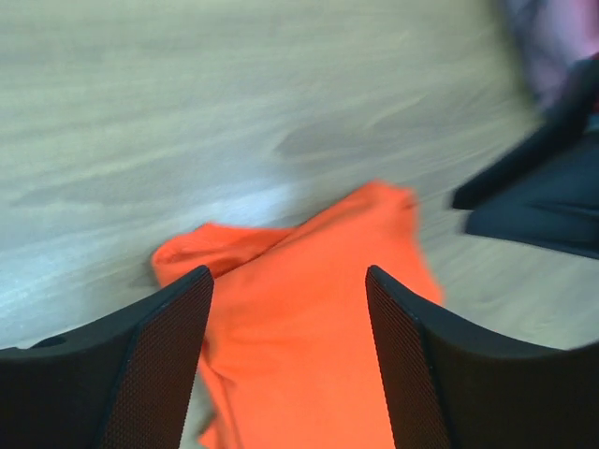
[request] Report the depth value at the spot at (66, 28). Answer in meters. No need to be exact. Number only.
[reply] 0.26
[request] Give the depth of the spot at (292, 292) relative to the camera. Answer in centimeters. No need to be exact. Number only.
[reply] 32
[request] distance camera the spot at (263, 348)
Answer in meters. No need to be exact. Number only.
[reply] 0.30
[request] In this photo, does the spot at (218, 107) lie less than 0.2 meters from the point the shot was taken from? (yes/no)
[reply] No
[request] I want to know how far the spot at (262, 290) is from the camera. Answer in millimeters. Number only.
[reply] 298
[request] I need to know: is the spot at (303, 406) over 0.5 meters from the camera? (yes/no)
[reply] No
